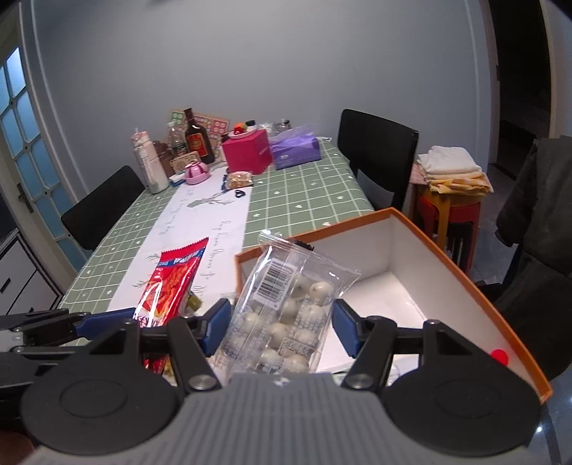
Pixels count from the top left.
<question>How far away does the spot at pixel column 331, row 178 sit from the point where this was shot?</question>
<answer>~27.5 in</answer>
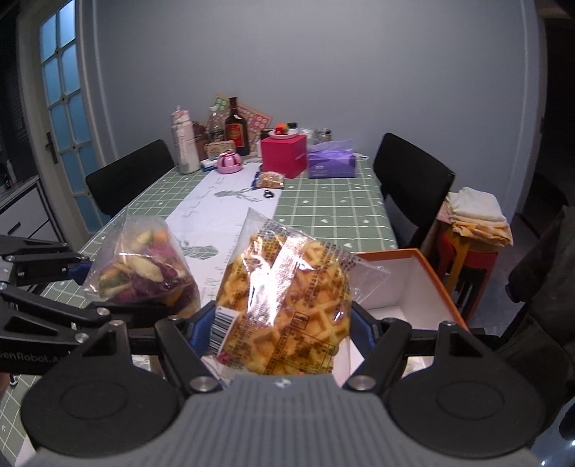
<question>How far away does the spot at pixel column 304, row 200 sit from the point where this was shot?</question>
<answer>~28.3 in</answer>
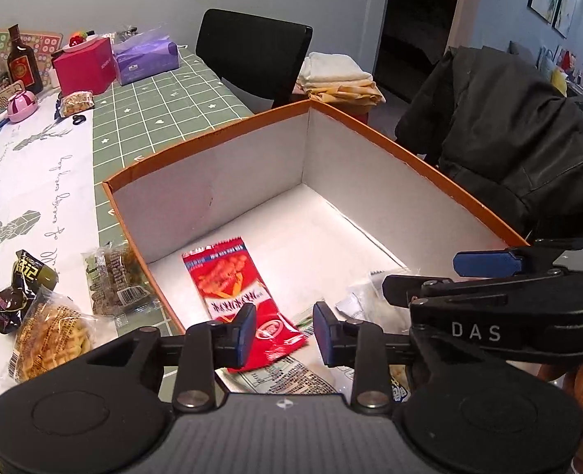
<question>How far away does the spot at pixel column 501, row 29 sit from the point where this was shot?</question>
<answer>~60.5 in</answer>
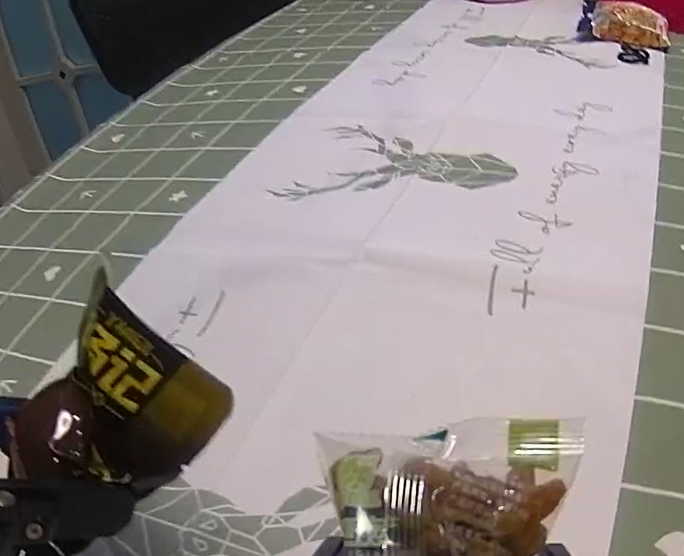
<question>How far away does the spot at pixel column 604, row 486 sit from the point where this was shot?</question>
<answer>~8.9 in</answer>
